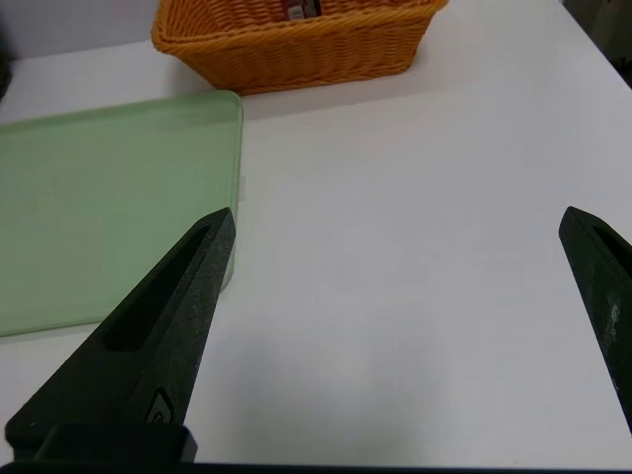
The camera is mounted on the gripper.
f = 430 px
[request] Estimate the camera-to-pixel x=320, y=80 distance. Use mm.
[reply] 475 mm
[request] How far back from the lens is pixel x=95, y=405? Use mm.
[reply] 66 mm
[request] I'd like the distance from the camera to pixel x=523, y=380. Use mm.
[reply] 263 mm
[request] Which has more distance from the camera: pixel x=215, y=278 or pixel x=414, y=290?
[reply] Pixel x=414, y=290
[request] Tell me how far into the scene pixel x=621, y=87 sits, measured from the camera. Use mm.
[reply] 404 mm
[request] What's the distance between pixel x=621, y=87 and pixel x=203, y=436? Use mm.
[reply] 490 mm
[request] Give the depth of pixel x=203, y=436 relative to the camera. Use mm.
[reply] 281 mm
